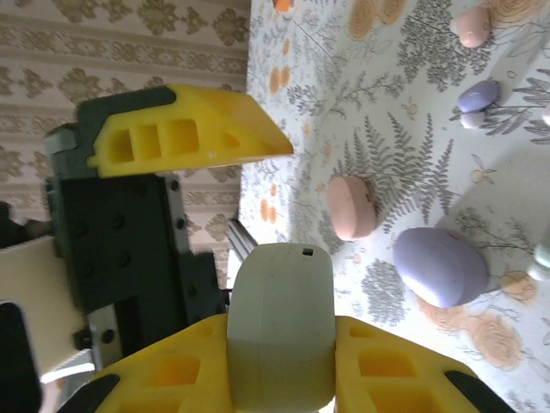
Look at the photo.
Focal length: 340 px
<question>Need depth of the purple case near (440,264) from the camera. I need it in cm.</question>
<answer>It's about 19.8 centimeters away.</answer>
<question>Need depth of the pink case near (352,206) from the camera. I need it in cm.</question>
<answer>It's about 28.3 centimeters away.</answer>
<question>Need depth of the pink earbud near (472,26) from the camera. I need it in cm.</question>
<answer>It's about 19.0 centimeters away.</answer>
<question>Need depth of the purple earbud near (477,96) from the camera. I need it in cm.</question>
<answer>It's about 18.7 centimeters away.</answer>
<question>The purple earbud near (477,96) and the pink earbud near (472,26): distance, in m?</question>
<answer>Close to 0.041 meters.</answer>
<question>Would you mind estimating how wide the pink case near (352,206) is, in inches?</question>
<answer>1.6 inches wide.</answer>
